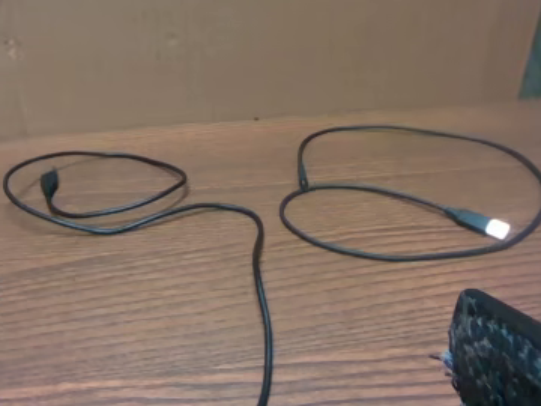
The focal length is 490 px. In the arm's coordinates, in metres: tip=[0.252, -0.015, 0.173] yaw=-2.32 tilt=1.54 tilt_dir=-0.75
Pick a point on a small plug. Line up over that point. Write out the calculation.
Small plug: pixel (484, 226)
Spot straight below the gripper: below the picture
Error right in the picture ≈ 0.217 m
Error up in the picture ≈ 0.266 m
Picture right, in the arm's axes = (cos(yaw), sin(yaw)) = (cos(-2.32), sin(-2.32)) = (-0.681, -0.732)
Picture up, in the arm's axes = (-sin(yaw), cos(yaw)) = (0.732, -0.681)
Move = error right × picture right + error up × picture up = 0.217 × (-0.681, -0.732) + 0.266 × (0.732, -0.681) = (0.047, -0.340) m
Goal = tip + move = (0.252, -0.015) + (0.047, -0.340) = (0.299, -0.355) m
Distance to move = √(0.047² + (-0.340)²) = 0.343 m
Lined up before moving (within 0.02 m)? 0.343 ≥ 0.02, so no
